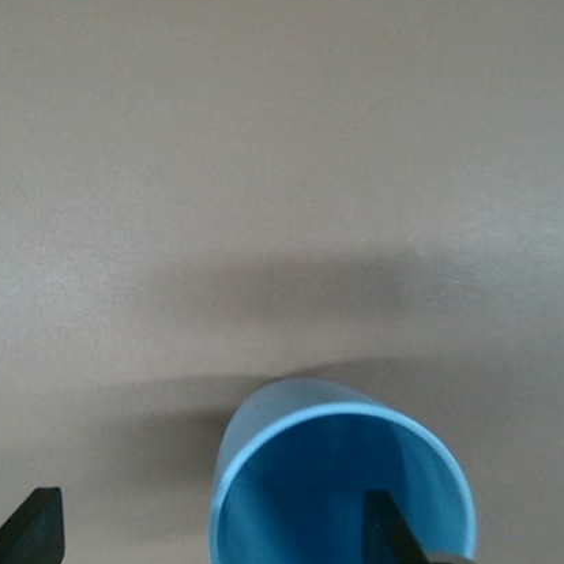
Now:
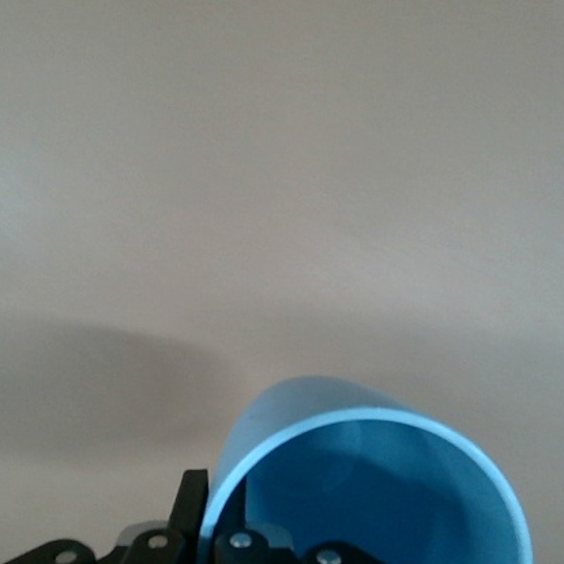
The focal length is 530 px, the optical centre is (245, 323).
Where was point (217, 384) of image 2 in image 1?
out of view
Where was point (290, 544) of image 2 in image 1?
on the gripper
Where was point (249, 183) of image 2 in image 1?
out of view
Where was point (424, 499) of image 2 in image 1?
moved
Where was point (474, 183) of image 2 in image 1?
out of view
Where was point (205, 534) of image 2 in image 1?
on the gripper
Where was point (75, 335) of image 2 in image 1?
out of view
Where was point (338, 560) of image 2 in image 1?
on the gripper
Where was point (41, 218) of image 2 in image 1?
[541, 306]
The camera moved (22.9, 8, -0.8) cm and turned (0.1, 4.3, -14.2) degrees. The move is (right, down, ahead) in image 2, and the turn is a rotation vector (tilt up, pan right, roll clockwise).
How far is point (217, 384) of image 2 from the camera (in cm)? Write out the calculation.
Same point in image 1: out of view, so can't triangulate
Estimated depth ≈ 29.5 cm
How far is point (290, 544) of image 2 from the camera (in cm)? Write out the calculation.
Same point in image 1: it moves with the camera, so can't triangulate
Estimated depth ≈ 12.5 cm
